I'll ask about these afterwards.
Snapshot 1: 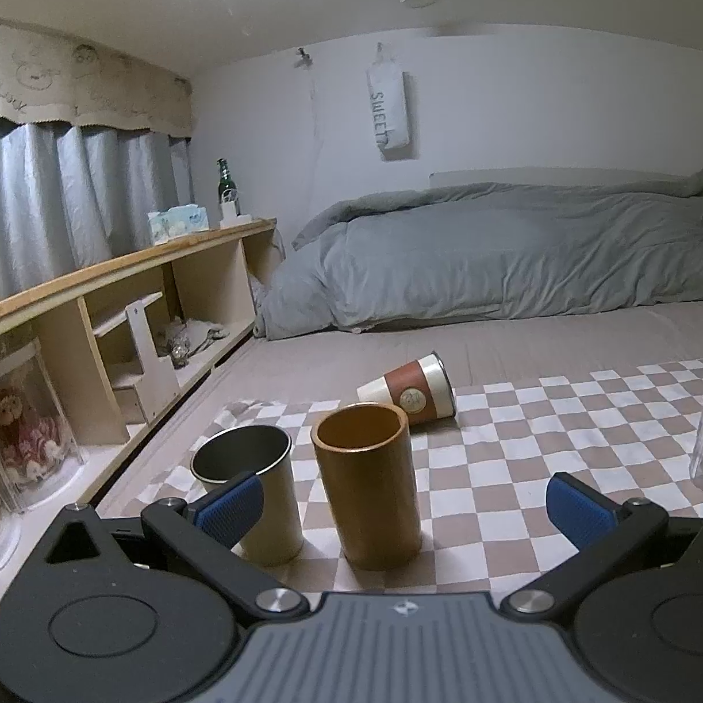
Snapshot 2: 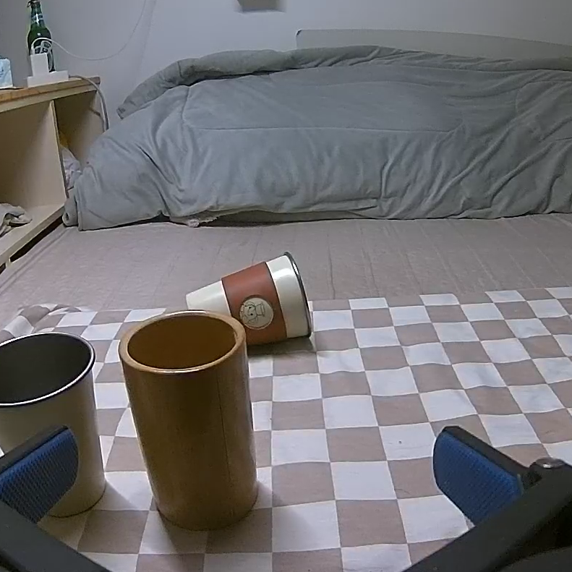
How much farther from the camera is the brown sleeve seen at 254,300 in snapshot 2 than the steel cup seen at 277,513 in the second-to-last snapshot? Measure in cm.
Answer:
16.9 cm
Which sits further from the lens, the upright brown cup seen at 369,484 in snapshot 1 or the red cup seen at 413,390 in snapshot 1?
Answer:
The red cup
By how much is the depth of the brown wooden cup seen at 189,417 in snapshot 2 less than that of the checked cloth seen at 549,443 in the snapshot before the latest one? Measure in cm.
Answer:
17.3 cm
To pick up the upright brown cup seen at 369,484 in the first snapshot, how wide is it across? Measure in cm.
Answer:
Approx. 6.5 cm
